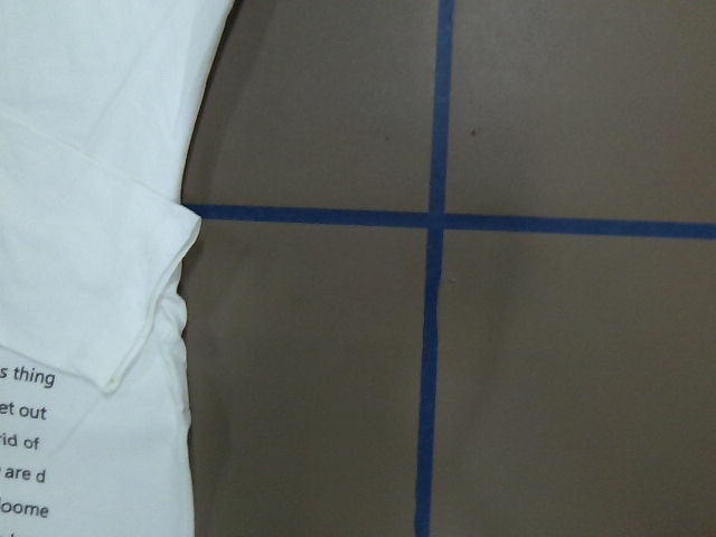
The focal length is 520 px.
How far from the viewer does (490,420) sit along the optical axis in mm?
319

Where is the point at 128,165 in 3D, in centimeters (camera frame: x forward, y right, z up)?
(33.4, -14.9, 6.6)

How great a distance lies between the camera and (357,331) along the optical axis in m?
0.327

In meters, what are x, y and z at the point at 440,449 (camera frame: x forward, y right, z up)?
(0.321, 0.050, -0.113)

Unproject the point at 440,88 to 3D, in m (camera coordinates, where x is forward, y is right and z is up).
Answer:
(0.328, 0.051, 0.113)

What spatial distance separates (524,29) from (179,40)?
221mm

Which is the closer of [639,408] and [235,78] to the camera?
[639,408]

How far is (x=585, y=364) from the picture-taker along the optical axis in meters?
0.316

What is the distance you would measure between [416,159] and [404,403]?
154 millimetres

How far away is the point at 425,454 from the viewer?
1.054 ft

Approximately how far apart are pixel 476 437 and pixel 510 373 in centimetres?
4.5

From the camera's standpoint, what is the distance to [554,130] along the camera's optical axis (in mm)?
322

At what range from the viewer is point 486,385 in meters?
0.320

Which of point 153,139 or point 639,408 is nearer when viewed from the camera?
point 639,408

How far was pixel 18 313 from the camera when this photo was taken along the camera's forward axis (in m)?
0.333

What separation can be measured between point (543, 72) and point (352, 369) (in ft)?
0.726

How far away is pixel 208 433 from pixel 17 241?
0.582 feet

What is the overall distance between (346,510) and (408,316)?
128 millimetres

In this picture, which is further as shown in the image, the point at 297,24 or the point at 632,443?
the point at 297,24

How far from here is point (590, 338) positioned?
316mm

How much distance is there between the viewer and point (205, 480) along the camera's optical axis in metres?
0.330
